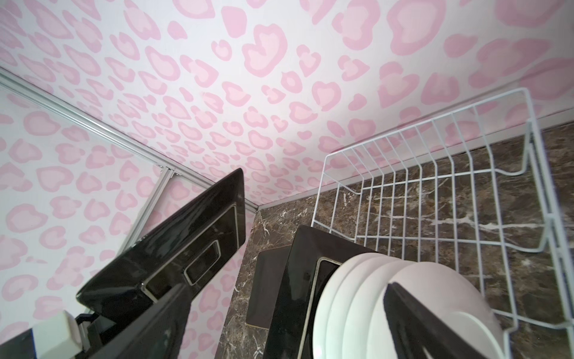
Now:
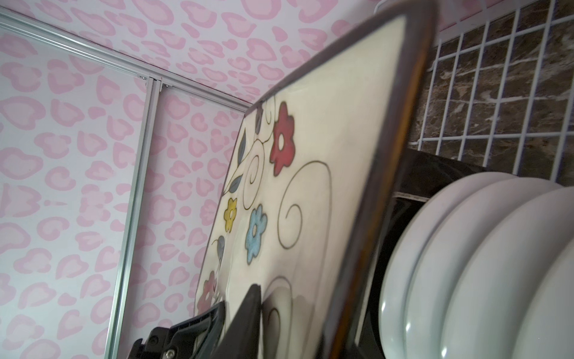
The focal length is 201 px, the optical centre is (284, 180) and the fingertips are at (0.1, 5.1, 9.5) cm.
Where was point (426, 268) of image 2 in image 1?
[336, 302]
